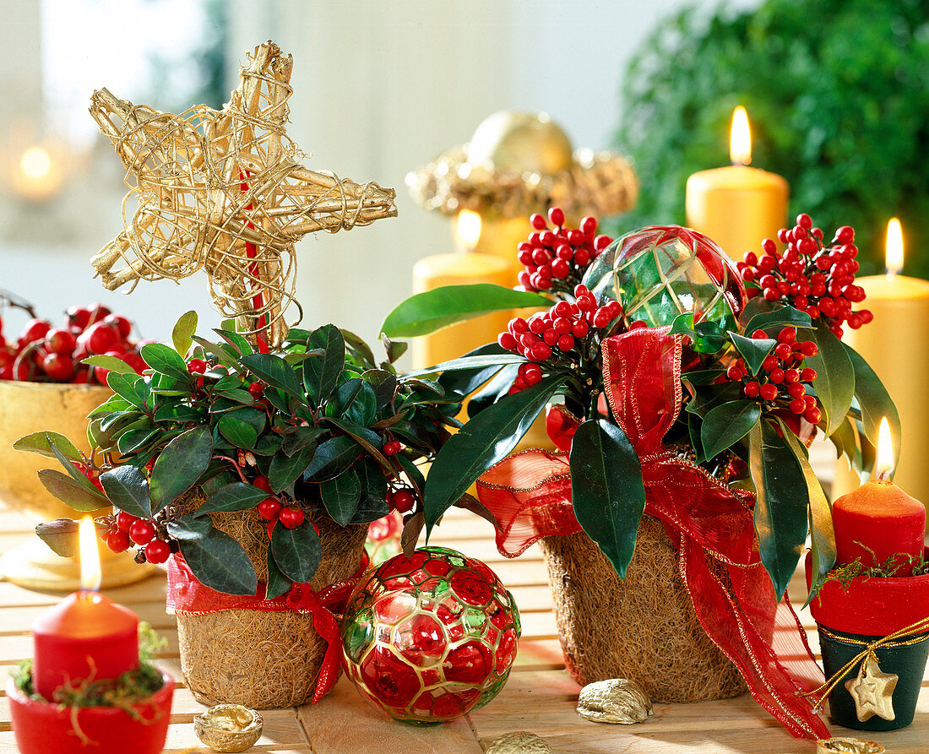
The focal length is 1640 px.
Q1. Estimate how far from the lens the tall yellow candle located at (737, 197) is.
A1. 113.9 centimeters

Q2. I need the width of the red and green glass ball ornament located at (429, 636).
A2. 8.4 centimeters

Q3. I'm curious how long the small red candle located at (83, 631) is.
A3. 7.6 centimeters

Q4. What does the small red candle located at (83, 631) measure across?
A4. 4.4 centimeters

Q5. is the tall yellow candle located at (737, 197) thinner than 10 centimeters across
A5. Yes

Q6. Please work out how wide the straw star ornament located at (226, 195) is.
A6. 15.4 centimeters

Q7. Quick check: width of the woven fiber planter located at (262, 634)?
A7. 10.3 centimeters

